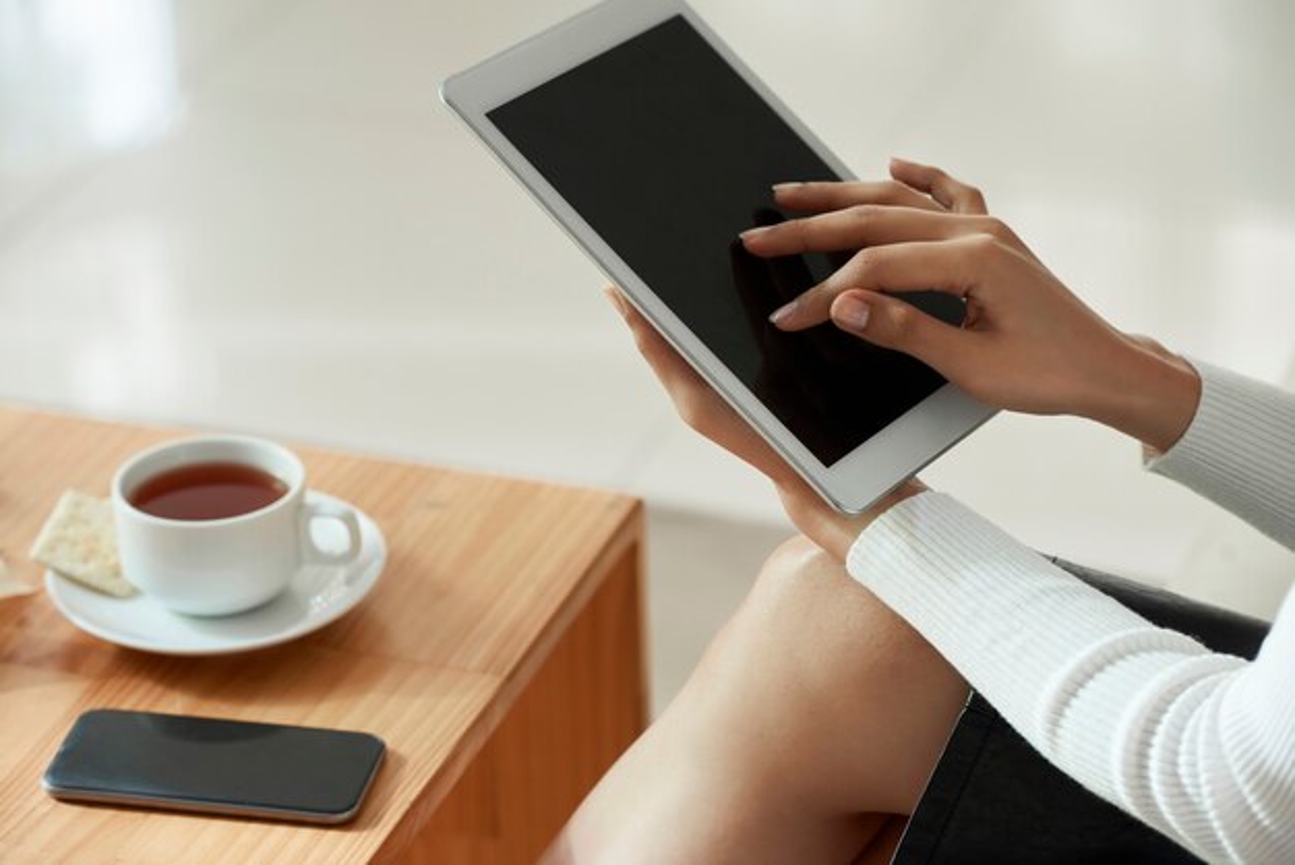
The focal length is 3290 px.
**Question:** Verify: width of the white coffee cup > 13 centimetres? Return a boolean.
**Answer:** False

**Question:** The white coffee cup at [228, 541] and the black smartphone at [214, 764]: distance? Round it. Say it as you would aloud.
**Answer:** Eleven centimetres

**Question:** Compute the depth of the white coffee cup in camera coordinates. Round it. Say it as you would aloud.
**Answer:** One hundred forty-four centimetres

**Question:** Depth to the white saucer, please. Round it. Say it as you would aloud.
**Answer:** One hundred forty-seven centimetres

